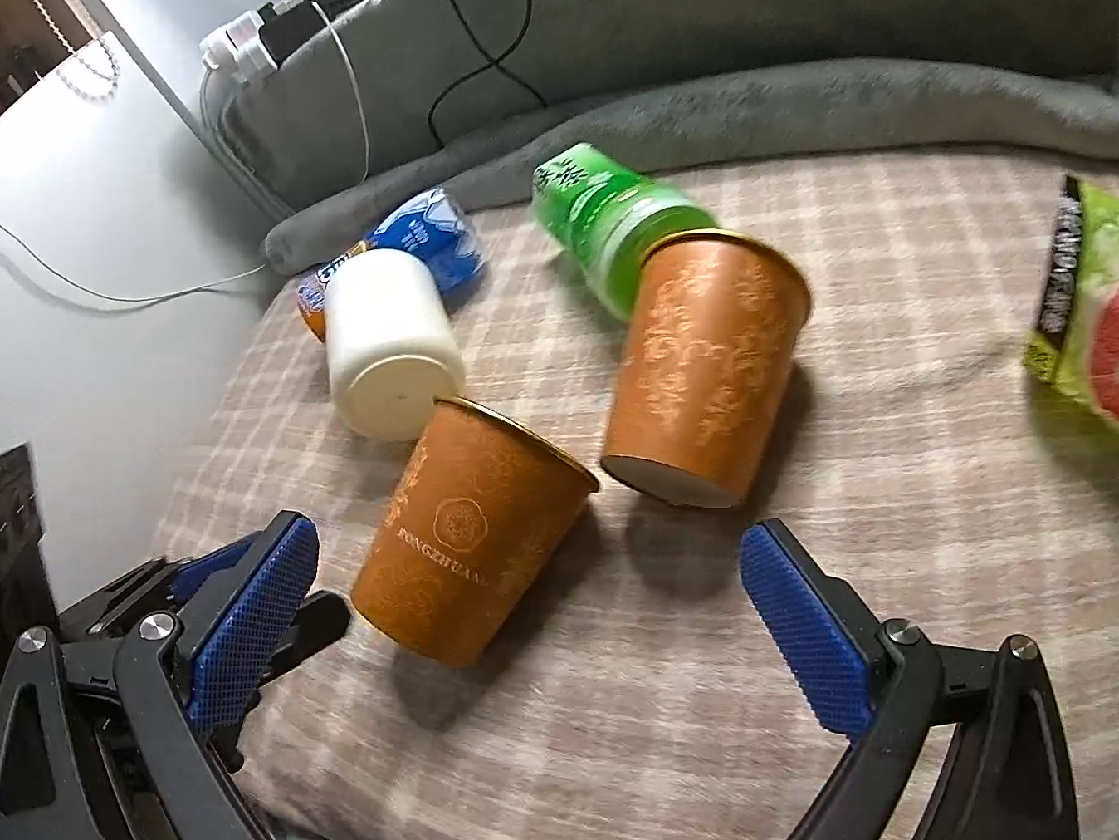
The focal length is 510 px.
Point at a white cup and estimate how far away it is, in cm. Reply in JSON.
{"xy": [395, 357], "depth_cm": 22.8}
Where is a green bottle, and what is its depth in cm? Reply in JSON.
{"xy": [593, 203], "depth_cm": 22.5}
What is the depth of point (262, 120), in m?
0.42
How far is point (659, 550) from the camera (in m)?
0.18
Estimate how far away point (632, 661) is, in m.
0.15
